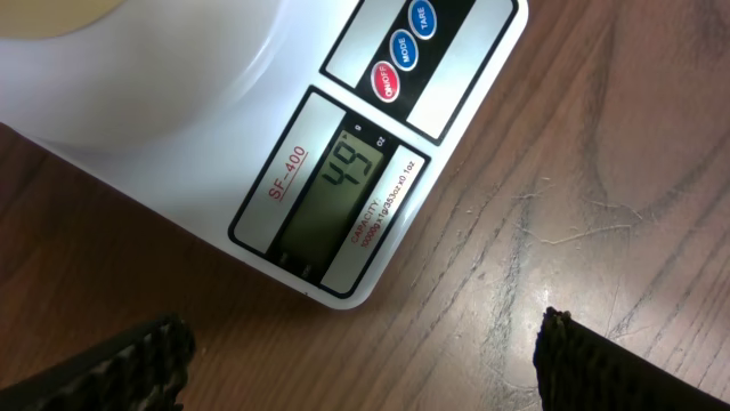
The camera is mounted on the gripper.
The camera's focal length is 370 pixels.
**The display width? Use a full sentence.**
For the display, the width is 0.020 m.

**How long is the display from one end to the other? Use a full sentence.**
Along its longest axis, the display measures 0.053 m.

